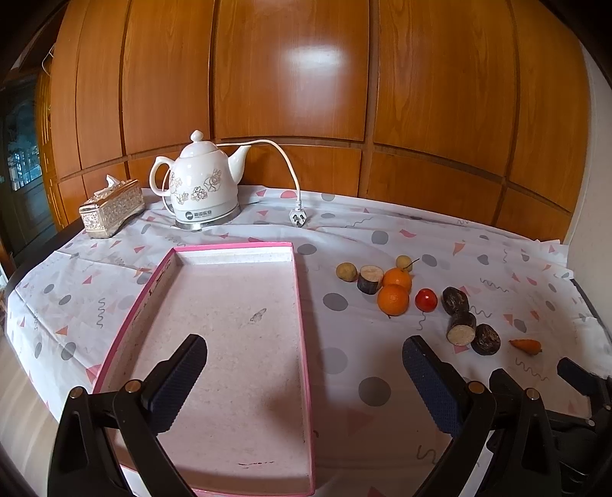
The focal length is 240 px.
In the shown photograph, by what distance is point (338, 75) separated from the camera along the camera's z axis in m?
0.375

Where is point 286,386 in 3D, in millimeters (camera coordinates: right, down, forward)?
(-15, 103, 183)

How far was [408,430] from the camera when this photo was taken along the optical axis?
0.146m

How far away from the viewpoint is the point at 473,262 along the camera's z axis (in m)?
0.370

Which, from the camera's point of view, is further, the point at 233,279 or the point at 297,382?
the point at 233,279

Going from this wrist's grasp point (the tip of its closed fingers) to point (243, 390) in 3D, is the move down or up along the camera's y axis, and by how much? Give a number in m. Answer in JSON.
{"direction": "down", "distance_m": 0.071}

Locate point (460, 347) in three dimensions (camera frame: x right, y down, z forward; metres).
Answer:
(0.184, 0.095, 0.218)

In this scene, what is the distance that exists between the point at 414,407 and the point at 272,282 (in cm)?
21.9

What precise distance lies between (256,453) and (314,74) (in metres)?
0.610

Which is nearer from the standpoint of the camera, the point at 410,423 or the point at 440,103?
the point at 410,423

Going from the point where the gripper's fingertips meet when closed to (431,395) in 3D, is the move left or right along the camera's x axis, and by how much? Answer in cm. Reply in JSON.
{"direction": "right", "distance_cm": 4.9}

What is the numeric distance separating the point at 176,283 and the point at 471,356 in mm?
390

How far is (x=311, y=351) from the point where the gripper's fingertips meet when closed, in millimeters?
99

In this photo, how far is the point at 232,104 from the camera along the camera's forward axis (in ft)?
1.468

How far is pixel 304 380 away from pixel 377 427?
7.5cm

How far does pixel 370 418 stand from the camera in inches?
6.26

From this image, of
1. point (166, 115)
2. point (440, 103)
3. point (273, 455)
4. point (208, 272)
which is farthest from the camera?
point (166, 115)

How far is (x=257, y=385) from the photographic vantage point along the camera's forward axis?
0.182 meters

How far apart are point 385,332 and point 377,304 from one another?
4.5 centimetres

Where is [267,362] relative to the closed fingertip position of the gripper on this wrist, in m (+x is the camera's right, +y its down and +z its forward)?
(-0.033, 0.054, 0.072)

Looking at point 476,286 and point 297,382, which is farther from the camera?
point 476,286

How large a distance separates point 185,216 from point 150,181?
0.422ft

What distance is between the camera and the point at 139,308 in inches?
8.70

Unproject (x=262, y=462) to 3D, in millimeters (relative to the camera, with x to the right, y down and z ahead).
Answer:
(-29, 144, 126)

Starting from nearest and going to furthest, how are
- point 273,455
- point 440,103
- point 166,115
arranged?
point 273,455 → point 440,103 → point 166,115

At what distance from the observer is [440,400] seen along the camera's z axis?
63 millimetres

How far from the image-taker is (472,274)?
13.55 inches
